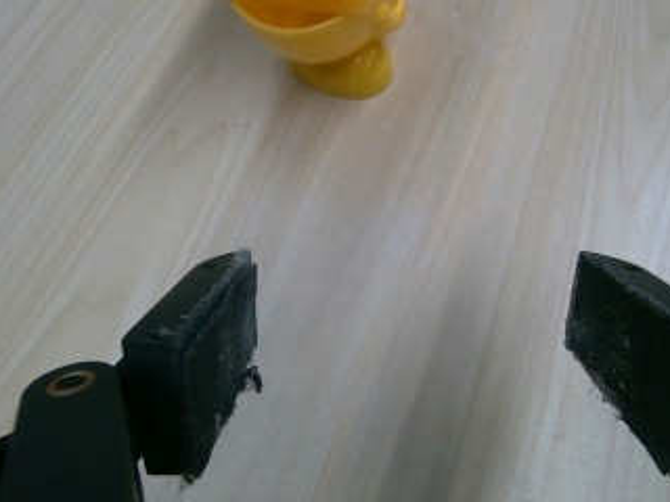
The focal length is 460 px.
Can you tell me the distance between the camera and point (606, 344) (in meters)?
0.083

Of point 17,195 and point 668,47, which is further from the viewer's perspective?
point 17,195

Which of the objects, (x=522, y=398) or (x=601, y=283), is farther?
(x=522, y=398)

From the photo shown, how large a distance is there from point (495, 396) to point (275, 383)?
0.075m

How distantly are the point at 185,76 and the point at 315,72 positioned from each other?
2.62 inches

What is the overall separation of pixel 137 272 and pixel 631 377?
16.9 centimetres

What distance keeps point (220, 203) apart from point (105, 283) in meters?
0.054

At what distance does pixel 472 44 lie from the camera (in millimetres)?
199

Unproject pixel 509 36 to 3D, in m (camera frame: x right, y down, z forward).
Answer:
(0.079, -0.096, 0.197)

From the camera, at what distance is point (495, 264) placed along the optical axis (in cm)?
16.2

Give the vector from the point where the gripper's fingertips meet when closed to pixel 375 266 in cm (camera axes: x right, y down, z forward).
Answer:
(-0.4, -0.2, 5.6)

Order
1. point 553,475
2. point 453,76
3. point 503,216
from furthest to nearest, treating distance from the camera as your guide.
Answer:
point 453,76
point 503,216
point 553,475

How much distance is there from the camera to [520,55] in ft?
0.632

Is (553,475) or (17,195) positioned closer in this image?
(553,475)

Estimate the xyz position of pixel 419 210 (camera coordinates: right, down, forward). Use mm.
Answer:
(33, -16, 174)

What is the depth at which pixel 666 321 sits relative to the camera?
0.067 m

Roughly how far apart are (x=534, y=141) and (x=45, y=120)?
21.9 centimetres

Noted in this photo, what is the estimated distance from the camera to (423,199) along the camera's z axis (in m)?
0.175

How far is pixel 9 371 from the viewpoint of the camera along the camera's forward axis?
0.178 m

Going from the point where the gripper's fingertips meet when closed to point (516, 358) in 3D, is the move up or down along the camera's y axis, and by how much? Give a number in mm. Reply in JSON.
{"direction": "down", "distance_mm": 29}

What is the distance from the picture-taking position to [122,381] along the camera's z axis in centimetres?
6.8

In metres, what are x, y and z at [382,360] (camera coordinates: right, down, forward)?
(0.017, 0.038, 0.156)

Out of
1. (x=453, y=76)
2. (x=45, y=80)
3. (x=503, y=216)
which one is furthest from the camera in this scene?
(x=45, y=80)

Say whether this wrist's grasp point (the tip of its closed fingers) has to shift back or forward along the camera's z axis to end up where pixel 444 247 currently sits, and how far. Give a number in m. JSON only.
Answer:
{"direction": "forward", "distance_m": 0.055}

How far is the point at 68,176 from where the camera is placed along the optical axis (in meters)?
0.206

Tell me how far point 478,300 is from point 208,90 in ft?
0.495

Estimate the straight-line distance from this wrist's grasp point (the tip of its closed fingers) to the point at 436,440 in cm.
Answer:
6.4
